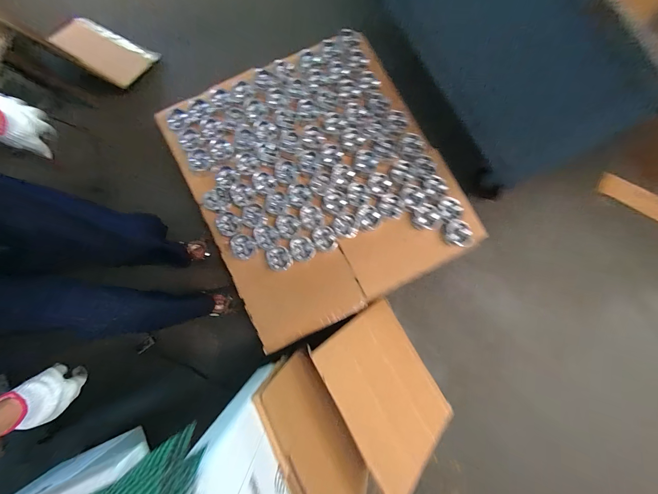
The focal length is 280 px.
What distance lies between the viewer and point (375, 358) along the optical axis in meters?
0.928

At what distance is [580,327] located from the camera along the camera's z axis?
1.057m

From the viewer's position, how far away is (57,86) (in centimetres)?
106.8

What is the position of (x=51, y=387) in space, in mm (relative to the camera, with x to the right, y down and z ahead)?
(-466, 237, 469)

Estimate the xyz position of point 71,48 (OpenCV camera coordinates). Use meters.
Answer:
(-1.007, -0.775, 1.089)

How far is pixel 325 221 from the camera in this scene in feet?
3.187

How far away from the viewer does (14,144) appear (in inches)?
18.33

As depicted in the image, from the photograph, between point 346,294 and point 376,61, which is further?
point 376,61

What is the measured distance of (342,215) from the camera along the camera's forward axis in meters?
0.972

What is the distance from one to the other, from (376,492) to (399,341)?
26.27 inches

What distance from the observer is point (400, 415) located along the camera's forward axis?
2.941ft

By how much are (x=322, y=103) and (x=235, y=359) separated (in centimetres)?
101.0

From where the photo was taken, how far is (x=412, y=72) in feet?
3.785

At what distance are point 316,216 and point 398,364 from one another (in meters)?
0.593

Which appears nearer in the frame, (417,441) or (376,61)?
(417,441)

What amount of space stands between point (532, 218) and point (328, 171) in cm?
80.5

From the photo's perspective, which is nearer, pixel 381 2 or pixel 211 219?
pixel 211 219

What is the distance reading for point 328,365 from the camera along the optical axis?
2.727ft

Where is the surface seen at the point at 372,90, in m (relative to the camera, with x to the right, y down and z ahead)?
(0.161, -0.583, 1.040)

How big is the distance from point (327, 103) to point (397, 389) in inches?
41.02

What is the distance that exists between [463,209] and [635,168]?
0.733 meters
